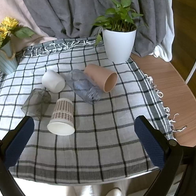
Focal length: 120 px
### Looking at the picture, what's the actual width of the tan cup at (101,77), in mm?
63 millimetres.

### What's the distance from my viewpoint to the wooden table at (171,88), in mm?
385 millimetres.

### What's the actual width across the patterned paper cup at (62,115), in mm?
59 millimetres.

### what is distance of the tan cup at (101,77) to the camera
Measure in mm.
377 millimetres.

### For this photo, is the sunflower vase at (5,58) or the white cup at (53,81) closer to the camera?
The white cup.

